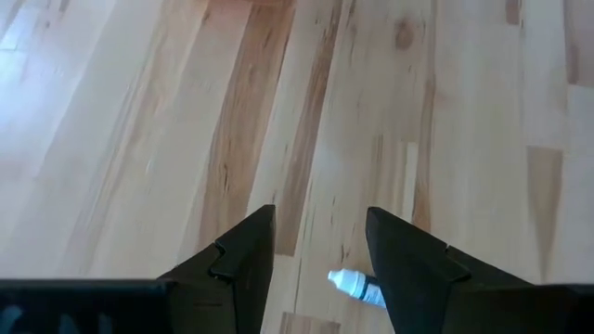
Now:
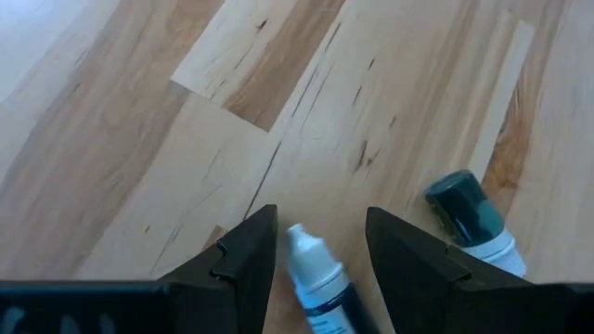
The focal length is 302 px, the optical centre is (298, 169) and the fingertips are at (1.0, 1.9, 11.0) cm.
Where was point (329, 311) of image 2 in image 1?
out of view
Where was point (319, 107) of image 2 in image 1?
[315, 234]
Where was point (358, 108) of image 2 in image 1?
[334, 227]
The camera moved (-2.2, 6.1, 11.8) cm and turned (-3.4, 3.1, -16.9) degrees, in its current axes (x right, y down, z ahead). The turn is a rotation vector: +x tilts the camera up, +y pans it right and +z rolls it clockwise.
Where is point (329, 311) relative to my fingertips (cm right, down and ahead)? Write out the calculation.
Match in image 1: out of view, so can't triangulate
Depth by eye ≈ 9.6 cm
Right of the camera = (x - centre x) * depth / focal length = (329 - 298) * 9.6 / 302 = 1.0 cm
Down from the camera = (y - centre y) * depth / focal length = (311 - 169) * 9.6 / 302 = 4.5 cm
From the fingertips = (right, down, depth) - fingertips = (1.0, 4.5, 9.6) - (1.0, 1.9, 11.0) = (0.0, 2.6, -1.4) cm
Between the fingers? no
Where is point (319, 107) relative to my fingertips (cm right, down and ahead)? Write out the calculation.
Match in image 1: (315, 234)
Lens distortion: small
Without the rotation = (315, 234) rotated by (3.4, -3.1, 16.9) degrees = (282, 215)
Disparity in y = 215 - 107 = 108 px
Pixels from centre = 215 - 169 = 46 px
Depth = (focal length * move down - pixels from centre * move ahead) / disparity = (302 * 6.1 - 46 * 11.8) / 108 = (1842.2 - 542.8) / 108 = 1299.4 / 108 = 12.0 cm
Right of the camera = (x - centre x) * depth / focal length = (319 - 298) * 12.0 / 302 = 0.8 cm
Down from the camera = (y - centre y) * depth / focal length = (107 - 169) * 12.0 / 302 = -2.5 cm
From the fingertips = (right, down, depth) - fingertips = (0.8, -2.5, 12.0) - (1.0, 1.9, 11.0) = (-0.2, -4.4, 1.0) cm
Between the fingers? no
